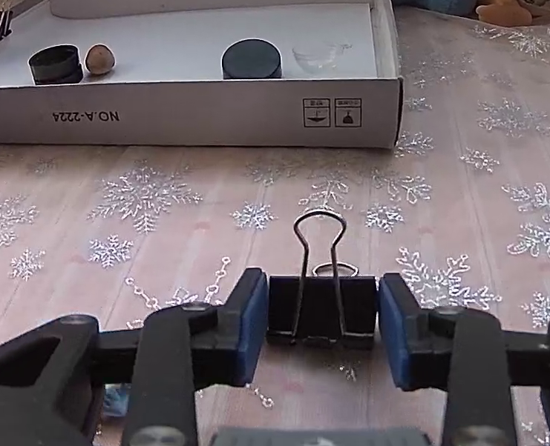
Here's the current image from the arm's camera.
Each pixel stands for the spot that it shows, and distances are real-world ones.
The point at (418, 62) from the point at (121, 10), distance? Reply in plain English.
Straight-line distance, the point at (418, 62) to the point at (121, 10): 0.269 m.
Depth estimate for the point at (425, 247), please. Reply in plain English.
The depth of the point at (425, 247) is 0.203 m.
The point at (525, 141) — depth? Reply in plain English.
The estimated depth of the point at (525, 141) from the camera is 0.252 m.
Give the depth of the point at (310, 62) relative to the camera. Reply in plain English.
In this image, the depth of the point at (310, 62) is roughly 0.330 m.
